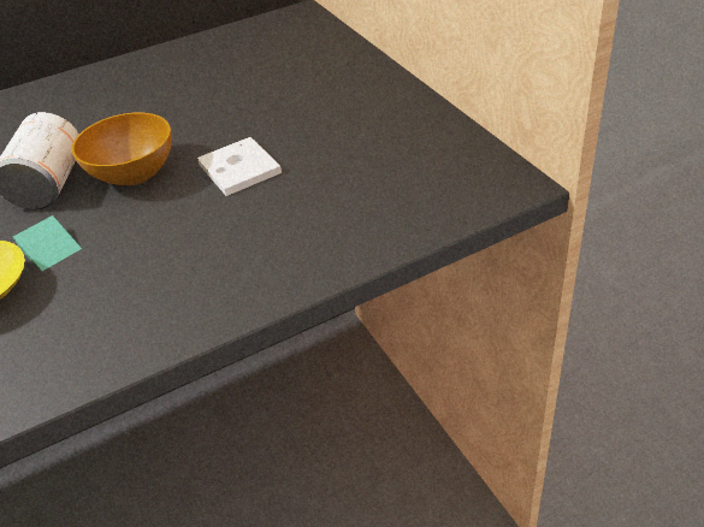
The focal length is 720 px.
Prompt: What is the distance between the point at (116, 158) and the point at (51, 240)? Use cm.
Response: 16 cm

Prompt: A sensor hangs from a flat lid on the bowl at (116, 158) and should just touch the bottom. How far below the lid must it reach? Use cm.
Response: 5 cm

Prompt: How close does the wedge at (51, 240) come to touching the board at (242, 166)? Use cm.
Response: 17 cm

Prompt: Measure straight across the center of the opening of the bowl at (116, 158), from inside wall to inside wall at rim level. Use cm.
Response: 11 cm

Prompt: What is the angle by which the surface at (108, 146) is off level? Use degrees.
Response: 55 deg

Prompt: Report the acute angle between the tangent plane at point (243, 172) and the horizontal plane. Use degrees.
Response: 1 deg

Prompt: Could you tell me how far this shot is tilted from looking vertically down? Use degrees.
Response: 48 deg

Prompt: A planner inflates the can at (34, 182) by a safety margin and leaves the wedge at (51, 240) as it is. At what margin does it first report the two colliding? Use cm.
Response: 4 cm

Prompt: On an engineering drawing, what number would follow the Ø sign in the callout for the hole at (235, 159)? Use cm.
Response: 2 cm

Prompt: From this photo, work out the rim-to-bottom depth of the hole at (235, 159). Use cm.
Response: 1 cm

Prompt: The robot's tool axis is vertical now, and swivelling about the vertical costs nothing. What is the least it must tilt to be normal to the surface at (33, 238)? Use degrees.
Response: 22 deg

